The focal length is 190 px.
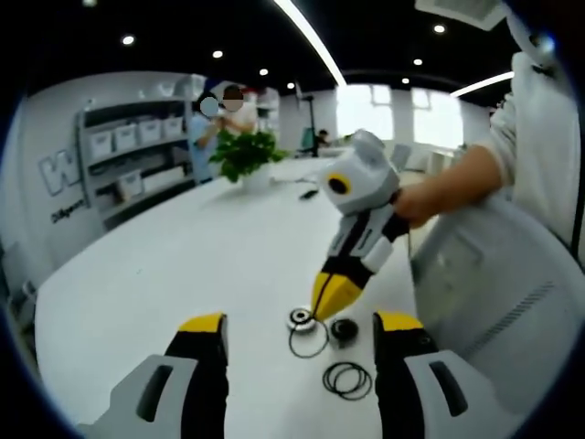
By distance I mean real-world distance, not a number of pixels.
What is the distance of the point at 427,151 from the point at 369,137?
548.6 centimetres

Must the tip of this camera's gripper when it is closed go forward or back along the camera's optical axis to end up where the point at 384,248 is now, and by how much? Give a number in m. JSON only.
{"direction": "forward", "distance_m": 0.051}

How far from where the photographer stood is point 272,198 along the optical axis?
2.540 feet

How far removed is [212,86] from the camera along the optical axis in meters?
2.712

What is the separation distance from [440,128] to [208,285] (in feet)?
19.092

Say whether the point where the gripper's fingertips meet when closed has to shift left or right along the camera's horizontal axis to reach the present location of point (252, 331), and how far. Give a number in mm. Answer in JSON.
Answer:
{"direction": "left", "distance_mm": 65}

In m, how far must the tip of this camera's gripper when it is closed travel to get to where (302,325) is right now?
0.134

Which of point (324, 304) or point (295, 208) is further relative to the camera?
point (295, 208)

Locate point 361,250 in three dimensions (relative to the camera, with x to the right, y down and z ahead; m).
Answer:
(0.060, 0.024, 0.174)

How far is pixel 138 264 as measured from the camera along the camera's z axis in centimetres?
39.0

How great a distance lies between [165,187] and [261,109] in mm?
2794

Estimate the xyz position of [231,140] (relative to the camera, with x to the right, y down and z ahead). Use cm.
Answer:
(-29.7, -38.2, 79.1)

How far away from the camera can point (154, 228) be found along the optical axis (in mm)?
612

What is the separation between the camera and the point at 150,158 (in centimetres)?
202.0

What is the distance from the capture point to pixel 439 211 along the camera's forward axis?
21.2 cm

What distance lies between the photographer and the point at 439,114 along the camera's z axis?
351.5 centimetres

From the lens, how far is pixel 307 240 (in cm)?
45.7

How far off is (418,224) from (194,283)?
0.395m

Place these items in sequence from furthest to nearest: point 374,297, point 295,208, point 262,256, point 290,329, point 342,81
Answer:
1. point 342,81
2. point 295,208
3. point 262,256
4. point 374,297
5. point 290,329

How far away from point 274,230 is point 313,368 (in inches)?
14.88

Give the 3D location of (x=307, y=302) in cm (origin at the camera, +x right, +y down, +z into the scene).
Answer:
(1.6, 12.0, 28.3)

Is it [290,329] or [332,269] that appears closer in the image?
[332,269]

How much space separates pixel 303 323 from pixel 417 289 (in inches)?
8.64

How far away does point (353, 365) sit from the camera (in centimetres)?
17.8

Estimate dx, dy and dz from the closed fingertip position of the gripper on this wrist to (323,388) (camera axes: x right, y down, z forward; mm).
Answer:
(25, 121, 41)

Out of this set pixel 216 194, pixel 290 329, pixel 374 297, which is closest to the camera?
pixel 290 329

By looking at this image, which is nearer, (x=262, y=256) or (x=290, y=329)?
(x=290, y=329)
